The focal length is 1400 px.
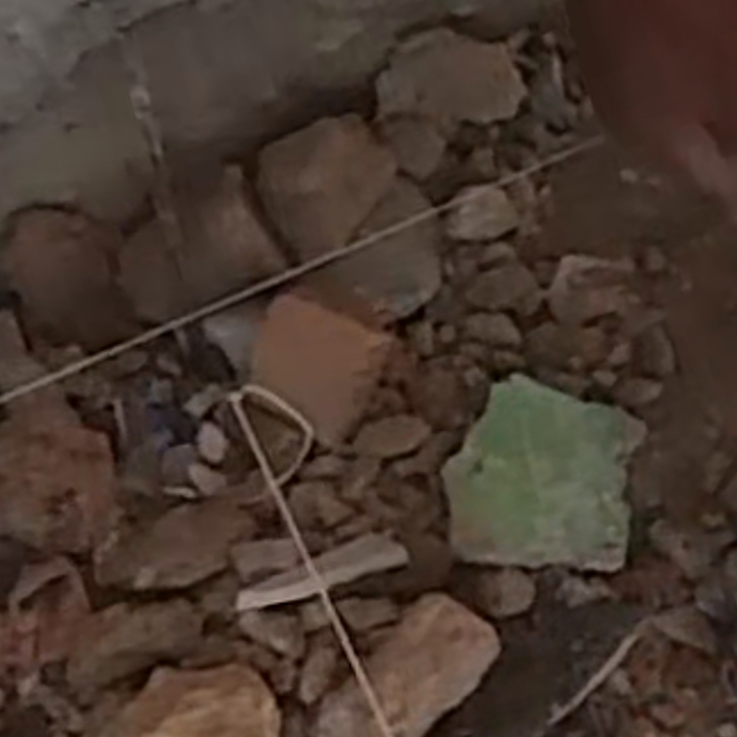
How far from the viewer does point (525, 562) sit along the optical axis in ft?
1.927

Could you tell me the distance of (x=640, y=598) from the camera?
0.596 meters

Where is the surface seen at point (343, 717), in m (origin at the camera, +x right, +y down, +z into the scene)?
(-0.010, 0.136, 0.548)

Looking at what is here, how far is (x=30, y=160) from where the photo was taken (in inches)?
24.21

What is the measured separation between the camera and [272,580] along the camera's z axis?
0.575 metres

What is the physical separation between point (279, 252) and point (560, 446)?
15.7 cm

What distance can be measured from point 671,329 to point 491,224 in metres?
0.099

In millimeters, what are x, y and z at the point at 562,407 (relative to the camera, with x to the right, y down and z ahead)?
(85, 17, 621)

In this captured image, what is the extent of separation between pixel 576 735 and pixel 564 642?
38 millimetres

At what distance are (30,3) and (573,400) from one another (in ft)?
0.939

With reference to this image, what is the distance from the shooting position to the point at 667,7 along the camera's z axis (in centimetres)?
42.7

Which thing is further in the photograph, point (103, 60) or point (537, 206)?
point (537, 206)

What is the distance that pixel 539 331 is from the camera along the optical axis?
0.660 m

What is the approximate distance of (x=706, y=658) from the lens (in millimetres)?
589

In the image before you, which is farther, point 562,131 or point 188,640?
point 562,131

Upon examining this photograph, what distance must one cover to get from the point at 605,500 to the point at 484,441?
57mm

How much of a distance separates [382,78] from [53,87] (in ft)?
0.568

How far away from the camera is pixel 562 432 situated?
24.12 inches

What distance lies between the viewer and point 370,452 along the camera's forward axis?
0.627 m

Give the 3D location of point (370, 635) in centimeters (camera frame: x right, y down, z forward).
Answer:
(0.1, 11.2, 58.8)
